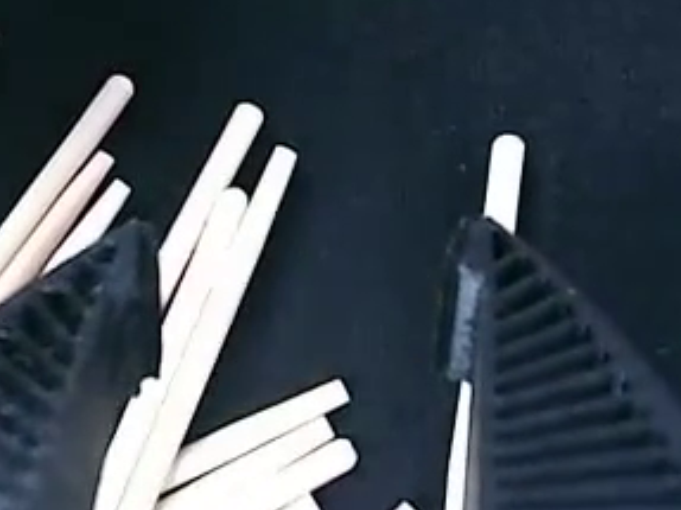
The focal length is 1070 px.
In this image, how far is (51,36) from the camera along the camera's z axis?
21.0cm

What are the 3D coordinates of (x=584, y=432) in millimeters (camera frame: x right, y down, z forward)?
(22, 16, 105)

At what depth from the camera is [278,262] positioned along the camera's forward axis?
0.672 ft

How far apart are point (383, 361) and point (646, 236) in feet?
0.175

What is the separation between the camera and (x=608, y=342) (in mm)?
115

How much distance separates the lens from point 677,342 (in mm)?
203

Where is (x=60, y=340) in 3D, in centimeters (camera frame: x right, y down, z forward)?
(-2.9, 0.9, 11.2)

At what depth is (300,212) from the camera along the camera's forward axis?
8.11 inches

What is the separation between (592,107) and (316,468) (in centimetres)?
8.4

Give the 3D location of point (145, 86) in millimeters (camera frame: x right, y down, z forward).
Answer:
(-38, -33, 209)

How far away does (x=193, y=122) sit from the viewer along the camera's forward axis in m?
0.208

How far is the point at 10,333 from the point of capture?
11.0 cm

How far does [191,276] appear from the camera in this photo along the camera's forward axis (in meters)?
0.204

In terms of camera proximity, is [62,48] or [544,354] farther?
[62,48]

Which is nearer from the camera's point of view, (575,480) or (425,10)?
(575,480)

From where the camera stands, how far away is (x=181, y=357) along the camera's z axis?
0.201 m

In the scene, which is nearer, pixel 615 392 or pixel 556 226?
pixel 615 392

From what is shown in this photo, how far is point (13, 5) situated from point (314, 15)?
0.203 ft

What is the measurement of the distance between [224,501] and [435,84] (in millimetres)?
87

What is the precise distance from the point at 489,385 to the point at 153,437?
10.0 centimetres

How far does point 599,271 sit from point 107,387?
0.370 ft
